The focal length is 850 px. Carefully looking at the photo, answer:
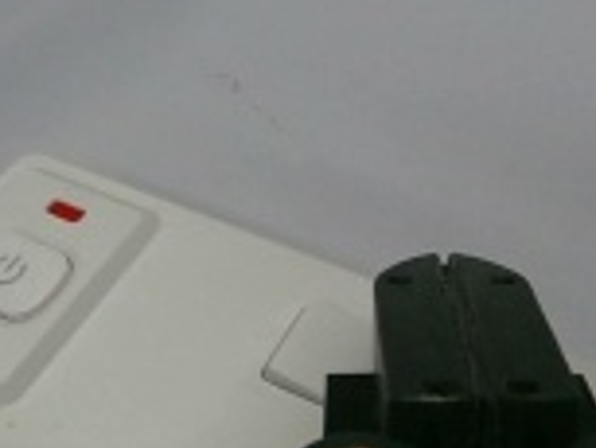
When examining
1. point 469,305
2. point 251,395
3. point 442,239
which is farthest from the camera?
point 442,239

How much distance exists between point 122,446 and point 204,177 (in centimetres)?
7.7

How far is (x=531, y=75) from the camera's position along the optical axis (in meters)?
0.190

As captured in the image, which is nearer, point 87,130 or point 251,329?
point 251,329

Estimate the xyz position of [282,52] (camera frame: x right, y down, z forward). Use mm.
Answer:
(-3, -40, 203)

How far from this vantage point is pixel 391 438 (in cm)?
7.3

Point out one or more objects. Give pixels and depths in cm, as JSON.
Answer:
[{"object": "power button", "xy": [9, 274], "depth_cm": 13.3}]

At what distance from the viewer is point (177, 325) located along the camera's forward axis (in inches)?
4.90

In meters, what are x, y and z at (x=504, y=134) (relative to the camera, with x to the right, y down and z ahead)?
(0.044, -0.019, 0.179)

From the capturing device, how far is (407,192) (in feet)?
0.560

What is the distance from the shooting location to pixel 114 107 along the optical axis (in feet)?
0.645

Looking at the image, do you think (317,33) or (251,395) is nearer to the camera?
(251,395)

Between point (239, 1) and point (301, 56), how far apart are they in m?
0.028

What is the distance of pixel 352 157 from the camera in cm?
17.9

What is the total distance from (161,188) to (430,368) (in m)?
0.108

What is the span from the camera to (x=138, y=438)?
11.3cm

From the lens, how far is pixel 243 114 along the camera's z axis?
0.625 ft
